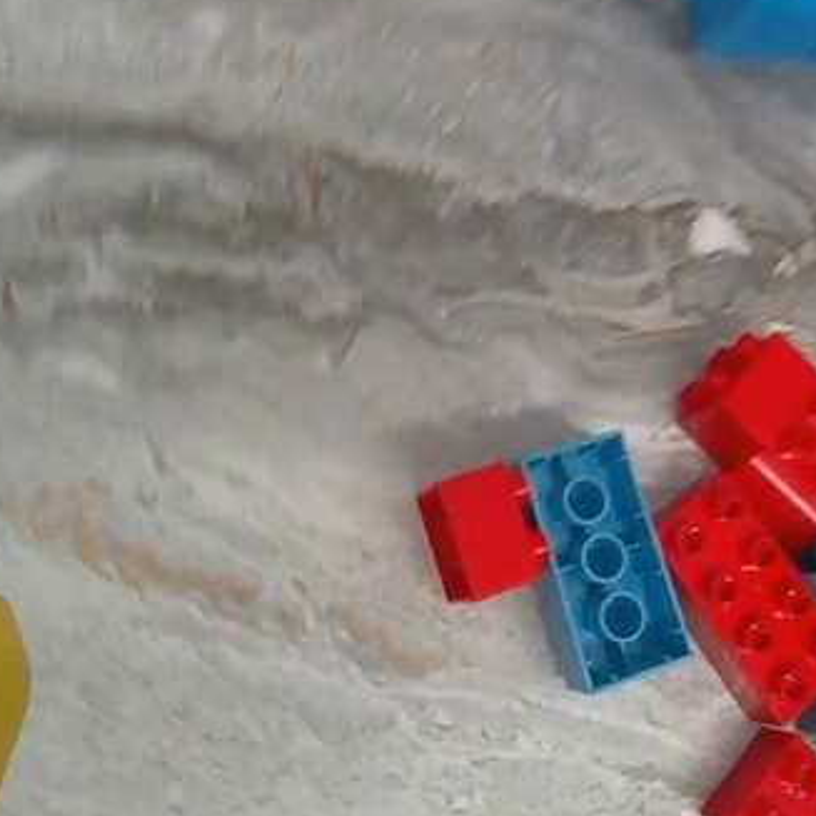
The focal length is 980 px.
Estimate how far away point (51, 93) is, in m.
0.29
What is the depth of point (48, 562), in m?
0.25
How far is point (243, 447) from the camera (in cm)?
27.2
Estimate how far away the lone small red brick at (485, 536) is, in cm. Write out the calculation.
Real size ≈ 3.2 cm
Endpoints: (463, 471), (504, 592)
Size in the image = √((504 - 463)² + (592 - 471)²) = 128 px
Depth = focal length · real size / size in the image = 980 · 3.2 / 128 = 24.5 cm
